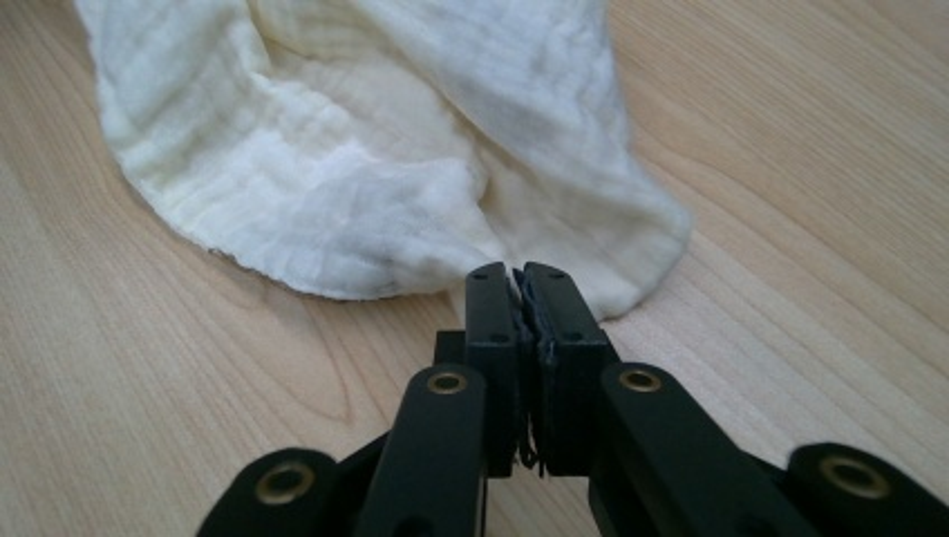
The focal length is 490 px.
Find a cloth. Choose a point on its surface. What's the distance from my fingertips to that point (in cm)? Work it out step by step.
Where the fingertips would meet: at (512, 296), depth ≈ 11.2 cm
Cloth: at (370, 144), depth ≈ 13.0 cm
Forward = object depth - fingertip depth = 13.0 - 11.2 = 1.8 cm
Right of the fingertips ≈ -3.6 cm
Down from the fingertips ≈ -4.0 cm
Straight-line distance = √(forward² + right² + down²) = √(1.8² + (-3.6)² + (-4.0)²) = 5.7 cm
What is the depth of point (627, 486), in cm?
6.5
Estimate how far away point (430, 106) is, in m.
0.126
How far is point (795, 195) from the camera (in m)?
0.143
